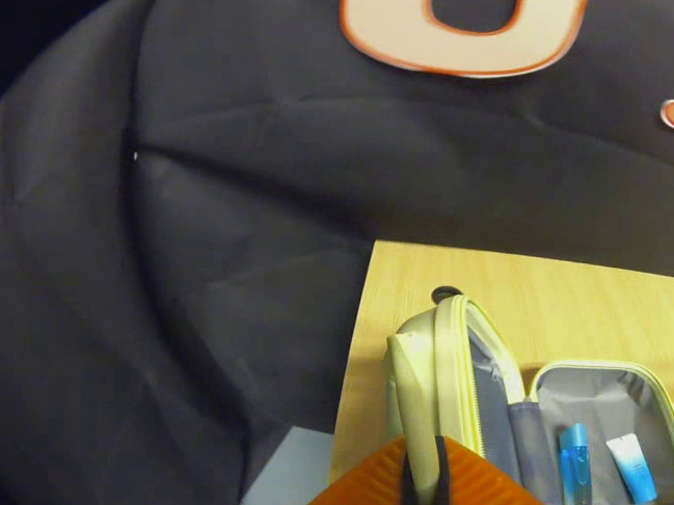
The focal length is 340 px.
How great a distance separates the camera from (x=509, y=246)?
56.3 cm

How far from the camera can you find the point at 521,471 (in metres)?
0.235

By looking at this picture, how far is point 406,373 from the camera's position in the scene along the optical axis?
0.142 metres

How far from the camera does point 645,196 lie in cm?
35.6

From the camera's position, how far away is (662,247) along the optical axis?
42.2cm

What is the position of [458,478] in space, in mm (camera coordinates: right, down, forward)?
(38, 92, 87)

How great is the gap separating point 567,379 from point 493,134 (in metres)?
0.411

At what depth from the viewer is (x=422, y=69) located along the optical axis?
351mm

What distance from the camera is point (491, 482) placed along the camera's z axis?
79mm

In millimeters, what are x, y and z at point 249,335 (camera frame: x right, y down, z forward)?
(-207, 204, 724)

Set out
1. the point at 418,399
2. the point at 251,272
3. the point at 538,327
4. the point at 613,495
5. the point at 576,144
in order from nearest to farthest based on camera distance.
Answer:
1. the point at 418,399
2. the point at 613,495
3. the point at 576,144
4. the point at 538,327
5. the point at 251,272

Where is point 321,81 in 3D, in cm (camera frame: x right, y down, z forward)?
(-3.9, -27.0, 40.8)

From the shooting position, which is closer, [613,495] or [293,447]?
[613,495]

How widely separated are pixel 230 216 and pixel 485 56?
1.675 feet

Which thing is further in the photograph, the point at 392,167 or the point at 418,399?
the point at 392,167

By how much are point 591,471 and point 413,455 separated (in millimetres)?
386

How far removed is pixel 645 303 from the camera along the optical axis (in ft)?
1.549

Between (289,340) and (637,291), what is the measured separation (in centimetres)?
81.3

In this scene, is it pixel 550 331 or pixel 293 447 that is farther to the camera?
pixel 293 447

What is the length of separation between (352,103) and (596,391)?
581mm

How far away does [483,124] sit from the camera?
1.333 feet

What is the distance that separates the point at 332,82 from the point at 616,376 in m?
0.617

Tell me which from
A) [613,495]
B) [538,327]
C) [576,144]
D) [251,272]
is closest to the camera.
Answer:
[613,495]
